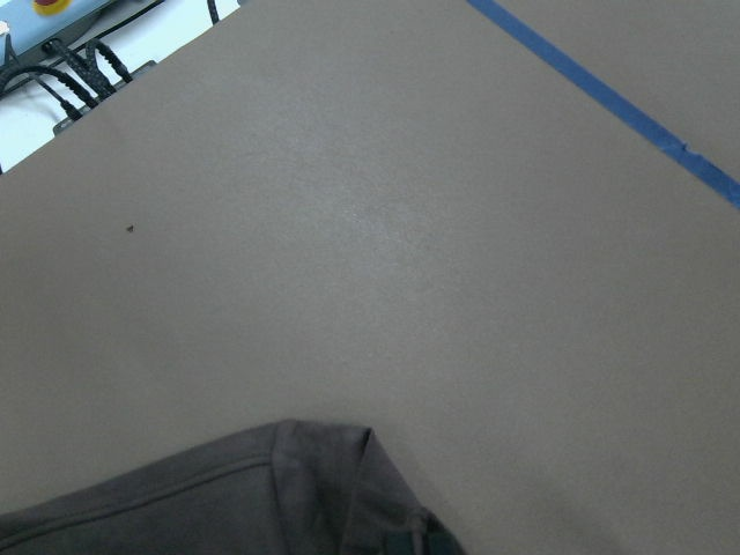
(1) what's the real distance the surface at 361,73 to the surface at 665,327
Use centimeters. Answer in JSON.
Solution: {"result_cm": 18.9}
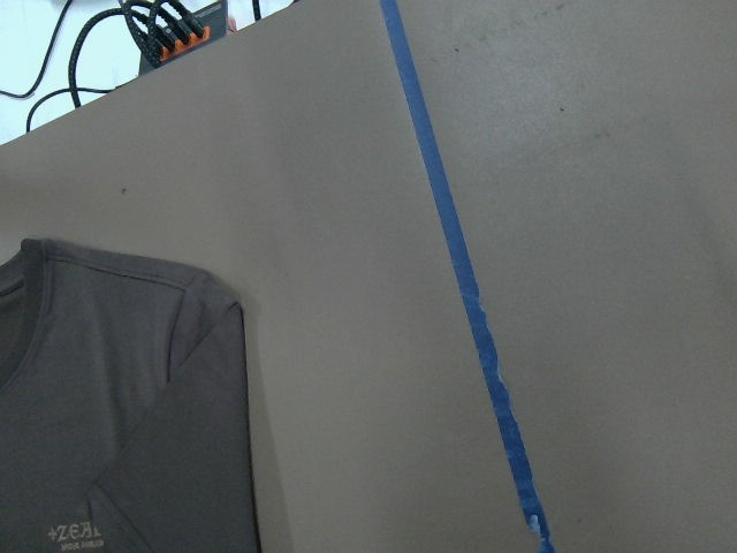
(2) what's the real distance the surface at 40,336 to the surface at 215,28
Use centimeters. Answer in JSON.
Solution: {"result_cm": 29.0}
